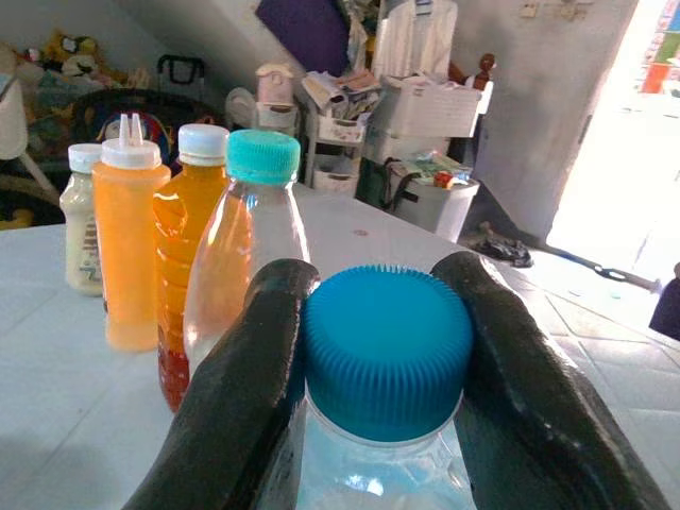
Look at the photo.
From the lens, the spot at pixel <104, 372> is about 12.8 inches away.
The z-distance from the camera to the spot at pixel <121, 326> is 13.1 inches.
In terms of distance to the camera, between the spot at pixel <262, 334> and the spot at pixel <258, 225> the larger belongs to the spot at pixel <258, 225>.
Measured from the camera, the closer of the spot at pixel <432, 389> and the spot at pixel <97, 456> is the spot at pixel <432, 389>.
